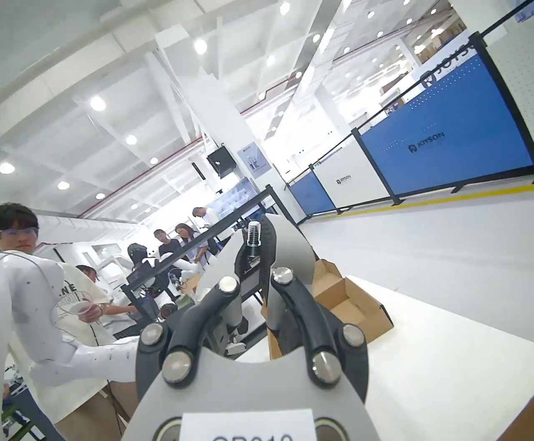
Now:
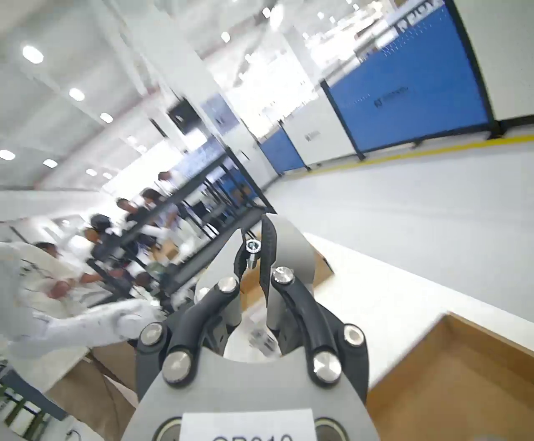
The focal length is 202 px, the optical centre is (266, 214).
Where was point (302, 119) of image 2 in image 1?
[332, 164]
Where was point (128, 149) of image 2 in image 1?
[169, 189]
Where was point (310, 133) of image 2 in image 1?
[341, 176]
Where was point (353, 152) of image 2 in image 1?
[387, 195]
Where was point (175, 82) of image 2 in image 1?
[216, 132]
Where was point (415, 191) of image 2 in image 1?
[464, 238]
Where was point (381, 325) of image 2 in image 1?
[464, 397]
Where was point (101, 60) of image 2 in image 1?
[155, 112]
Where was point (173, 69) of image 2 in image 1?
[215, 121]
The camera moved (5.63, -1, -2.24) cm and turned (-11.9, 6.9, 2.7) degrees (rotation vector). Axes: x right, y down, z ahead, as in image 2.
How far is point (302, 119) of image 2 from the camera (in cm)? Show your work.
Same point in image 1: (332, 164)
Lens distortion: small
Without the rotation = (332, 164) rotated by (11.9, -6.9, -2.7) degrees = (306, 116)
Parallax in x = 306 - 302 = 4 px, too small to triangulate
Depth ≈ 268.6 cm
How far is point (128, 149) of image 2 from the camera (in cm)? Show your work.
Same point in image 1: (169, 189)
Lens distortion: small
Without the rotation = (169, 189) rotated by (11.9, -6.9, -2.7) degrees = (129, 147)
Parallax in y = 147 - 149 = -2 px, too small to triangulate
Depth ≈ 393.5 cm
